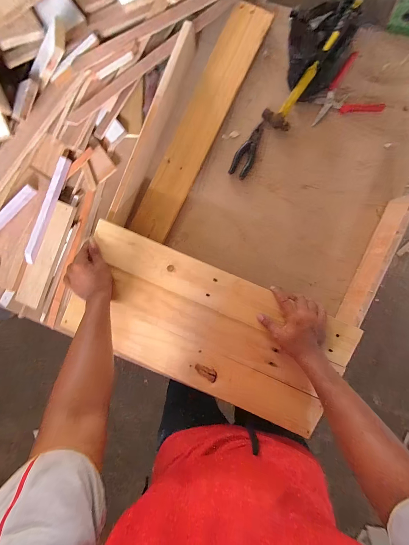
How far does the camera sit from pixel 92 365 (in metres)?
0.426

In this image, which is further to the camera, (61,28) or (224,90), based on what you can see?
(224,90)

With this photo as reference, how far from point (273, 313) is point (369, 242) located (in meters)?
0.335

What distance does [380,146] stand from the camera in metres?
0.606

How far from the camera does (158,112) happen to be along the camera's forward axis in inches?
22.69

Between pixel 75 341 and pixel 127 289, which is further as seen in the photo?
pixel 127 289

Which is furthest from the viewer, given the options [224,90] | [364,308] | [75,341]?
[224,90]

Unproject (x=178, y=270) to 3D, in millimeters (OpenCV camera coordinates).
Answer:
(-59, -5, 553)

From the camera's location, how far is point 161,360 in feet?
1.887

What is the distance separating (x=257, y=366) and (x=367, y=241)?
1.394 ft

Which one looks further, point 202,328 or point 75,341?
point 202,328

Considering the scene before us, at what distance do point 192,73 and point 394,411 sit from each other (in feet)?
6.152

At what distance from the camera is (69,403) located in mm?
365

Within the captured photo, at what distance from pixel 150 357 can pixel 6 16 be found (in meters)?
0.770

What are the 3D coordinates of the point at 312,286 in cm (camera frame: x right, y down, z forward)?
(28.0, 3.7, 62.4)

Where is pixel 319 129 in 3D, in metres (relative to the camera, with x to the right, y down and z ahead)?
(0.300, -0.373, 0.628)

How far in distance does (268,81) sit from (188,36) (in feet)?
0.717

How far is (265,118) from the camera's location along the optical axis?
0.613 metres

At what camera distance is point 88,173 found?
627 millimetres

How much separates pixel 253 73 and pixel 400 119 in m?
0.390

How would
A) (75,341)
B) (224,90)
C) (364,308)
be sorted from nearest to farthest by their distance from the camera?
(75,341) → (364,308) → (224,90)

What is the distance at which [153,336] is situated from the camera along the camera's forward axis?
576mm

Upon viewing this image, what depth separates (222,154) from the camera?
24.81 inches
